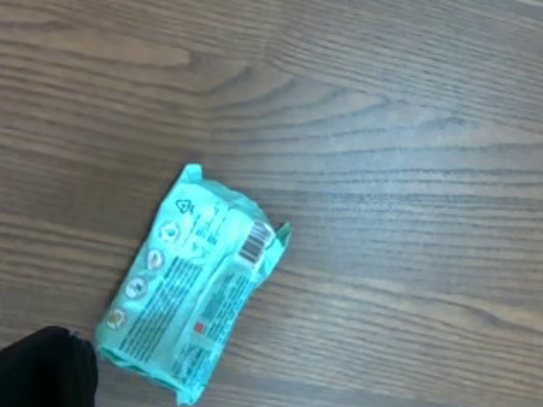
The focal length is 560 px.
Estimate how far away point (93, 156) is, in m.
0.343
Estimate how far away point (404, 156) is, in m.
0.376
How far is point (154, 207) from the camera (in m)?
0.347
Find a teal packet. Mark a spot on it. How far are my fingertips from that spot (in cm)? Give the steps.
Where the fingertips would meet: pixel (344, 363), depth ≈ 9.5 cm
Teal packet: pixel (207, 257), depth ≈ 33.3 cm
Forward = object depth - fingertip depth = 33.3 - 9.5 = 23.8 cm
Right of the fingertips ≈ -8.4 cm
Down from the fingertips ≈ 2.1 cm
Straight-line distance = √(forward² + right² + down²) = √(23.8² + (-8.4)² + 2.1²) = 25.3 cm
